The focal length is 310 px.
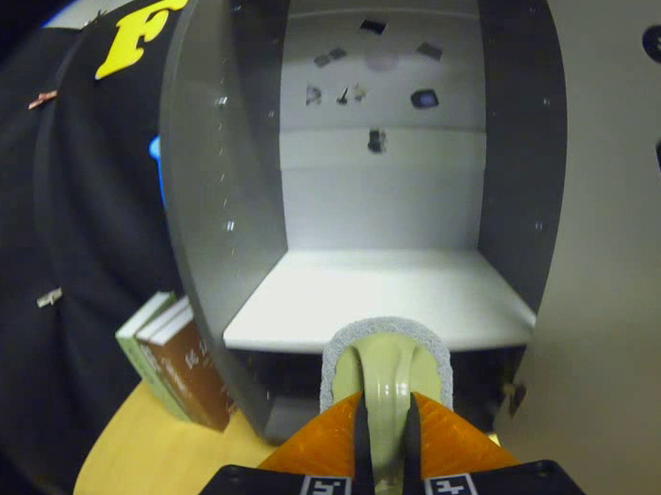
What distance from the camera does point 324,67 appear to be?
1.448 feet

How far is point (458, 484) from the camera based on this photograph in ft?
0.18

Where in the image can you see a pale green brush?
[387,369]

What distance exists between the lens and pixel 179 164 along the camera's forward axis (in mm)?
229

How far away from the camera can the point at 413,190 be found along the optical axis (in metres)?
0.50

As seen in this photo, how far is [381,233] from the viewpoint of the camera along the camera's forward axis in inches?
20.93

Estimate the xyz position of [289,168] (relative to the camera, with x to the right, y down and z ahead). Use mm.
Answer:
(-72, -152, 511)

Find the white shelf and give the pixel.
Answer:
(383, 298)

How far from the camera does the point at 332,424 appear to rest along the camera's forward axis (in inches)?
4.19

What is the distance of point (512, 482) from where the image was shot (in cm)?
4.9

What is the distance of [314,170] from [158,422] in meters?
0.56

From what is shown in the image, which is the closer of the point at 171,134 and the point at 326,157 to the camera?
the point at 171,134

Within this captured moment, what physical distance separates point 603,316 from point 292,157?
0.49 m

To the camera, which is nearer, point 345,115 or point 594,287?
point 594,287

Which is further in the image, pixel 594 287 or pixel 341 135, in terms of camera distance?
pixel 341 135

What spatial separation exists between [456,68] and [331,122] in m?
0.23

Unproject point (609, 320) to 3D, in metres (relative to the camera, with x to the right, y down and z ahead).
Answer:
(0.183, 0.054, 0.140)

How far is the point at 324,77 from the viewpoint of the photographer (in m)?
0.45

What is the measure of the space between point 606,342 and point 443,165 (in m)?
0.40
